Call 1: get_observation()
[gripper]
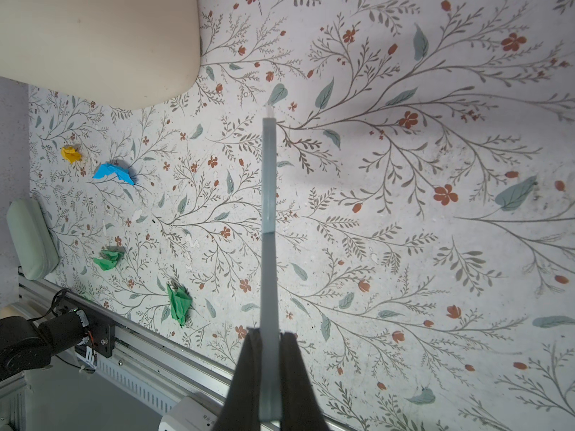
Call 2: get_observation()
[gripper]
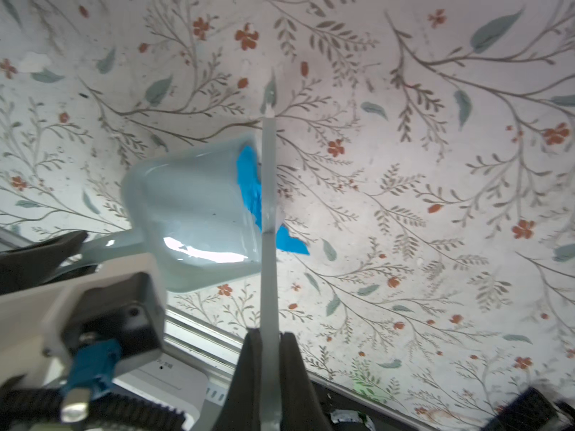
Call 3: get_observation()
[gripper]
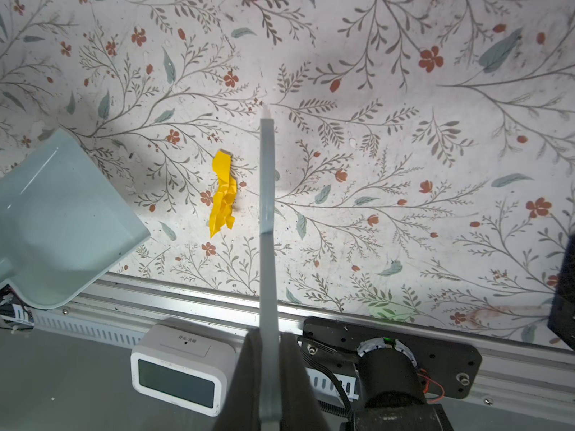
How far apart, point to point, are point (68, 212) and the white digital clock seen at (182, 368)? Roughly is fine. About 218 millimetres.
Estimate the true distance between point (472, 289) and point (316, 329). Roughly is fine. About 177 millimetres.
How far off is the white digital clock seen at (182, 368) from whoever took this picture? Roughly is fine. About 304 millimetres.
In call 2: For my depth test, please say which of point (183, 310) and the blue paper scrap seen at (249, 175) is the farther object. Point (183, 310).
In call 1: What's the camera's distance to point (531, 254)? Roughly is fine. About 219 millimetres.
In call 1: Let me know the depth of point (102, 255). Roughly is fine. About 450 millimetres.
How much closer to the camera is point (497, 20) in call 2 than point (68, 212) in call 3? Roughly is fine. 51 millimetres.
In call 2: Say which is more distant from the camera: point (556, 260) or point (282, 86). Point (556, 260).
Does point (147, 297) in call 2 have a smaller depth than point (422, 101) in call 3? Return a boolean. True
